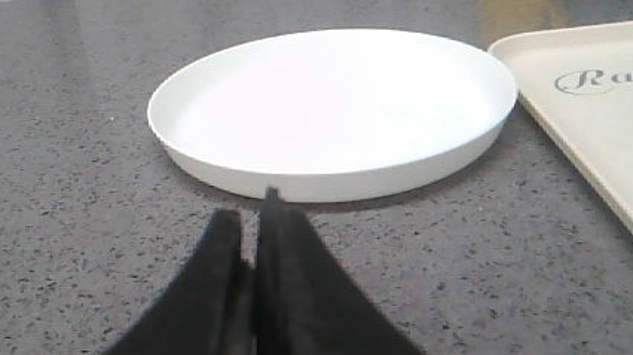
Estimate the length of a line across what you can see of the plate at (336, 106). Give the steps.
Physical size ≈ 17.2 cm
Edge pixels: (151, 128), (514, 104)
Apparent size = sqrt((514 - 151)^2 + (128 - 104)^2) = 364 px
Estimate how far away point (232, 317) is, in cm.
9.1
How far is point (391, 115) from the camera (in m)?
0.381
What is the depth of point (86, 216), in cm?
31.9
